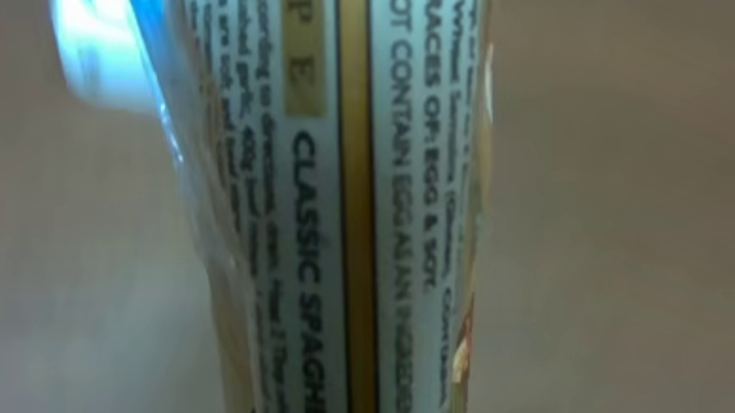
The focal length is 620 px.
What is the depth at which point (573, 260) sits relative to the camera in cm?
40.5

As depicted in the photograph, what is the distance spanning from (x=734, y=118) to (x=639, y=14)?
10.5 cm

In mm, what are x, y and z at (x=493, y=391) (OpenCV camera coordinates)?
(77, 112, 374)

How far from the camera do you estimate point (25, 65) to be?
0.359 metres

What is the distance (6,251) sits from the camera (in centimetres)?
33.4

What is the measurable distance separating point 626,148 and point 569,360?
0.155 meters

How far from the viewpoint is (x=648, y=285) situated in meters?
0.412

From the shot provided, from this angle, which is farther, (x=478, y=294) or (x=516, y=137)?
(x=516, y=137)

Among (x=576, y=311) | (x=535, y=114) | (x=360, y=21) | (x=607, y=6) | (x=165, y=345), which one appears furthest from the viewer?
(x=607, y=6)

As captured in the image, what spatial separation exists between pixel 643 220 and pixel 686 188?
45 mm

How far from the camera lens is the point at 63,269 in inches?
13.31

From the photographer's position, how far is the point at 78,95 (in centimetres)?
36.2

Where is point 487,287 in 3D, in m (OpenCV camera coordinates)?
(0.076, 0.051, 0.388)

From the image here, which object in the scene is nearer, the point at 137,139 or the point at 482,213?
the point at 137,139

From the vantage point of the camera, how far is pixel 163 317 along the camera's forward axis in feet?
1.128

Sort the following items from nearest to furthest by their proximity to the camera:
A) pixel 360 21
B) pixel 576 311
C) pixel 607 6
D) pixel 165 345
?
pixel 360 21 < pixel 165 345 < pixel 576 311 < pixel 607 6

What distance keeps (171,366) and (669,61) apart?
40.5cm

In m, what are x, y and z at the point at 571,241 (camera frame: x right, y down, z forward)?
(0.135, 0.023, 0.407)

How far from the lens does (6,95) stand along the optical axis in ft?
1.157

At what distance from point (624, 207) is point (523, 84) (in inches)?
4.29

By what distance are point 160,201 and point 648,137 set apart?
1.099 ft

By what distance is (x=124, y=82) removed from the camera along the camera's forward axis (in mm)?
363

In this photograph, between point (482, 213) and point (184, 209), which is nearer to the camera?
point (184, 209)
